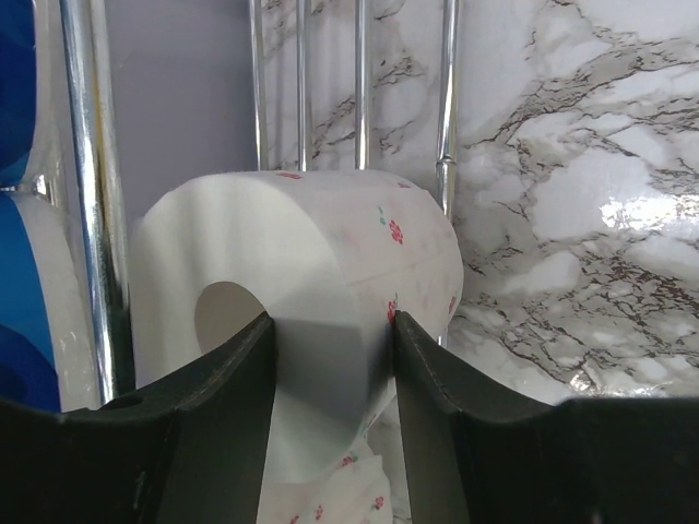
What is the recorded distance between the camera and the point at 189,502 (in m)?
0.068

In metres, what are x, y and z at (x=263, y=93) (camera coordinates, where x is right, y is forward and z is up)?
(-0.073, 0.353, 0.144)

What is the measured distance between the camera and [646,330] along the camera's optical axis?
7.42 inches

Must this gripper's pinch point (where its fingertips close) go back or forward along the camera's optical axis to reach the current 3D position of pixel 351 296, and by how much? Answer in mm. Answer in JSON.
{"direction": "back", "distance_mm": 26}

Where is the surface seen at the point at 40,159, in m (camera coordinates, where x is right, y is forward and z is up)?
(-0.095, 0.129, 0.033)

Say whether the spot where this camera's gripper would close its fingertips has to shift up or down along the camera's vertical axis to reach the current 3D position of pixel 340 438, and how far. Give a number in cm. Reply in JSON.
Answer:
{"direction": "down", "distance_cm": 3.5}

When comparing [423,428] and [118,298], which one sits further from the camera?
[118,298]

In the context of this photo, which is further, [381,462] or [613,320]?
[381,462]

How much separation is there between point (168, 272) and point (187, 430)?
0.094 m

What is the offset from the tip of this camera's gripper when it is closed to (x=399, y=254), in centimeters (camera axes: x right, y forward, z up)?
(2.3, 0.6, 2.3)

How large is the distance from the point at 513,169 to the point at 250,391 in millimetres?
179

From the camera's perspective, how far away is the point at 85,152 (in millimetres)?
105

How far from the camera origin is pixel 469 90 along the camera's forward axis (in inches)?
9.20

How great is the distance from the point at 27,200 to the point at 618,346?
24.0 centimetres

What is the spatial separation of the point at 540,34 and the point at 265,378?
20.2 centimetres

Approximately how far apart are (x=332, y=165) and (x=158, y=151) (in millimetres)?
148

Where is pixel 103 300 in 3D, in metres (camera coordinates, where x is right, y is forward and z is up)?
(-0.066, 0.113, -0.009)

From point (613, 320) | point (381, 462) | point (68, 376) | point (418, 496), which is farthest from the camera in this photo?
point (381, 462)

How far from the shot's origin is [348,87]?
0.294 metres

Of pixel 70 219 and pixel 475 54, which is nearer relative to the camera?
pixel 70 219

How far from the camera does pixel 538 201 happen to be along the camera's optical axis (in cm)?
21.5

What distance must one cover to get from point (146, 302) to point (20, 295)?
0.143ft

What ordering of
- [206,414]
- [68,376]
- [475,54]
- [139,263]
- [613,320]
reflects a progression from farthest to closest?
[475,54]
[613,320]
[139,263]
[68,376]
[206,414]

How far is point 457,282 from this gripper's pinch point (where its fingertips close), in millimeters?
87

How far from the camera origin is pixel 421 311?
0.164 metres

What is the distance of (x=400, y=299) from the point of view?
0.148 meters

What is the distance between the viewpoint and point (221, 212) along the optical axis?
13.5 centimetres
